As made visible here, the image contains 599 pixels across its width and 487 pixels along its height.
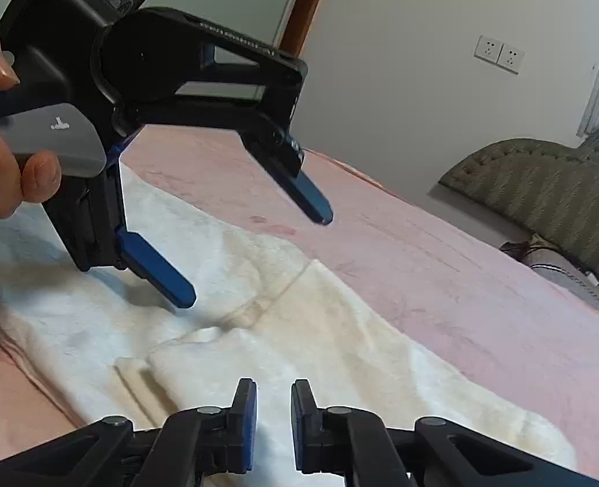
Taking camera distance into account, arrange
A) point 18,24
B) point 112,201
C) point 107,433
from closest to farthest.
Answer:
point 107,433, point 18,24, point 112,201

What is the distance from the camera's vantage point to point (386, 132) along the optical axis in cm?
160.2

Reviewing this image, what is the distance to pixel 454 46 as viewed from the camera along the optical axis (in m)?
1.424

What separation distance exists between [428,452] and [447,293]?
1.299ft

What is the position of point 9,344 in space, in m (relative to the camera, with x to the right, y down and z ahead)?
(-0.145, 0.047, 0.177)

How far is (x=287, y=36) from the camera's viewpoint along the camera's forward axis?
65.72 inches

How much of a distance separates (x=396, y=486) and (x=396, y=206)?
68.6 centimetres

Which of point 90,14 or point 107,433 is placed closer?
point 107,433

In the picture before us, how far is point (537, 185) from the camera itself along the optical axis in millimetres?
1321

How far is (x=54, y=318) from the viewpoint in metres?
0.200

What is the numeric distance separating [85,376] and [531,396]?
338mm

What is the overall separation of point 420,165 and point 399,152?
3.81 inches

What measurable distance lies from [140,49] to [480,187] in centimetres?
145.7

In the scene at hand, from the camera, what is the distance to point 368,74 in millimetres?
1593

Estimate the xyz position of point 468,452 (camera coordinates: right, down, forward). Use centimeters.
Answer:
(3.6, 4.2, 7.7)

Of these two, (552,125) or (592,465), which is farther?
(552,125)

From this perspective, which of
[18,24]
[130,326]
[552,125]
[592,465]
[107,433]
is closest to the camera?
[107,433]

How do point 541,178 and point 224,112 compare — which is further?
point 541,178

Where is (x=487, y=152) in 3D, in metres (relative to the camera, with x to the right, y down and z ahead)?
(0.657, -0.332, 1.397)

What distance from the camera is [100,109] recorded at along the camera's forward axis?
15.4 centimetres

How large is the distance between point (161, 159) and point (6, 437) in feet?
1.394

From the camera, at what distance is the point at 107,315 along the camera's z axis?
0.219 meters

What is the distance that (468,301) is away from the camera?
1.486 ft
